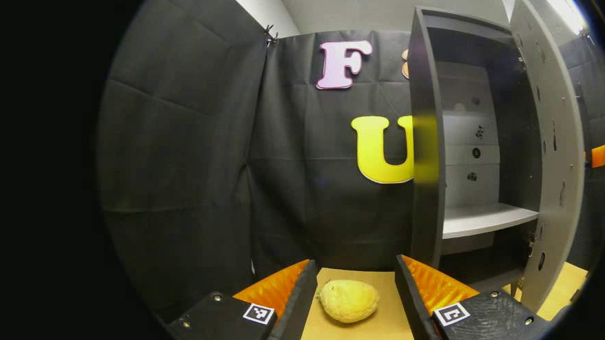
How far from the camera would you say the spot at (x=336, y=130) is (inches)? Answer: 39 in.
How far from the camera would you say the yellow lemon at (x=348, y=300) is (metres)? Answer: 0.54 m.
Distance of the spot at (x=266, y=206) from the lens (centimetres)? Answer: 109 cm.
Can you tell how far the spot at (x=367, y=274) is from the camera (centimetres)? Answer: 89 cm.
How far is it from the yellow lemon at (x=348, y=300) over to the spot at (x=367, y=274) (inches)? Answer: 16 in.
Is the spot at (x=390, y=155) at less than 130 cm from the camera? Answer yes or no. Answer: Yes.
